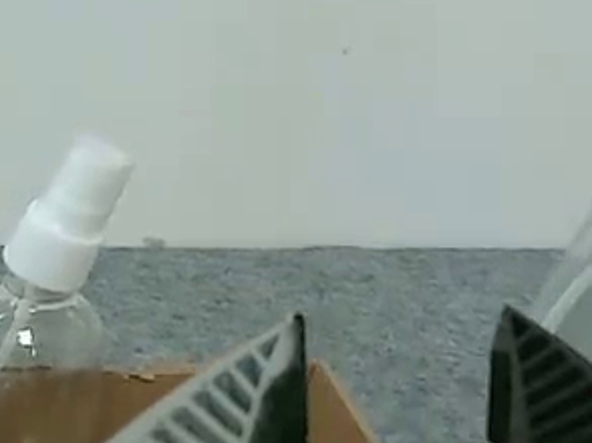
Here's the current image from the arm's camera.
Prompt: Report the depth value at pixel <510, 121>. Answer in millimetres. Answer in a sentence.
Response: The range from the camera to pixel <510, 121> is 614 mm.

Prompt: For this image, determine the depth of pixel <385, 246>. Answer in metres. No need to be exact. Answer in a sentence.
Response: Pixel <385, 246> lies at roughly 0.62 m from the camera.

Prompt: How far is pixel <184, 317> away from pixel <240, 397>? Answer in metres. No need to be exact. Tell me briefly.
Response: Straight-line distance, pixel <184, 317> to pixel <240, 397>: 0.37 m.

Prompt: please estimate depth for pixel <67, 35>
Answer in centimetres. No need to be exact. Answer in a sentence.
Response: The camera is separated from pixel <67, 35> by 47 cm.

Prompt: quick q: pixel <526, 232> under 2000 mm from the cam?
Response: yes

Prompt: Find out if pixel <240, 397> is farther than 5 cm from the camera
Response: yes

